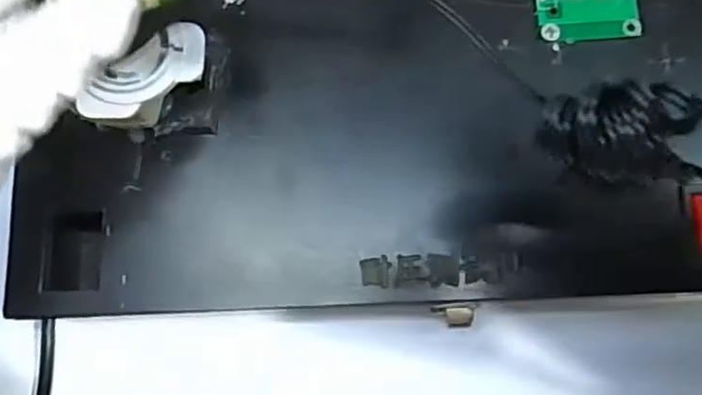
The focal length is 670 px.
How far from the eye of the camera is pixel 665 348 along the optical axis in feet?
0.985

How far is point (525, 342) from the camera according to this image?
1.016 ft

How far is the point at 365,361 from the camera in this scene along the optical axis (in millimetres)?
309

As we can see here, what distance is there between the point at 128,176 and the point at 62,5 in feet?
0.289

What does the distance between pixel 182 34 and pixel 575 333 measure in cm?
21.6

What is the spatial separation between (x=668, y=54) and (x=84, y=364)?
0.935 ft

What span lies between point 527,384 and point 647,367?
0.052 metres

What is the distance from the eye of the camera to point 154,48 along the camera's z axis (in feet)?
0.750

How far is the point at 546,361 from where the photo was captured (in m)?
0.308

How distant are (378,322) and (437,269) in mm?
67

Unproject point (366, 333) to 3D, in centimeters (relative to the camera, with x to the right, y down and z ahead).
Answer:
(0.7, 6.2, 31.1)

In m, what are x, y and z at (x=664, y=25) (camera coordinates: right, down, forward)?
(0.130, -0.071, 0.273)

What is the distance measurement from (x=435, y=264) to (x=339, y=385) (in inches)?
3.47

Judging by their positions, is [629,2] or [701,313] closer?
[629,2]

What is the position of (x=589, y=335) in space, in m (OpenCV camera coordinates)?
(0.108, 0.062, 0.308)

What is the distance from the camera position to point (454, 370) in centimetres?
30.5

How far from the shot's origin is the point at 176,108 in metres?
0.264

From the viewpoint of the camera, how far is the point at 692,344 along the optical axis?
0.295m

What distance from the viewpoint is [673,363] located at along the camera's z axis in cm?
29.4
